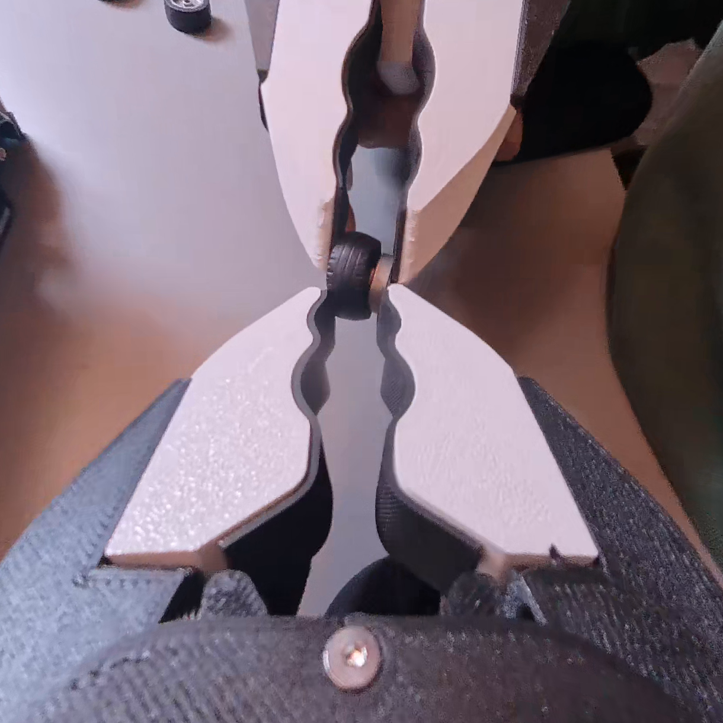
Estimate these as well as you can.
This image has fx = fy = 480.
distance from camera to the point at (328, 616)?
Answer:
Estimated at 15.4 centimeters.
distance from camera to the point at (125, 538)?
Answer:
Estimated at 6.6 centimeters.
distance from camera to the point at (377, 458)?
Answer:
Estimated at 17.8 centimeters.
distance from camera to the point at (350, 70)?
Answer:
Estimated at 13.0 centimeters.
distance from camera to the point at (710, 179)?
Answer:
Estimated at 19.9 centimeters.
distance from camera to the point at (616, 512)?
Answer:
Estimated at 7.2 centimeters.
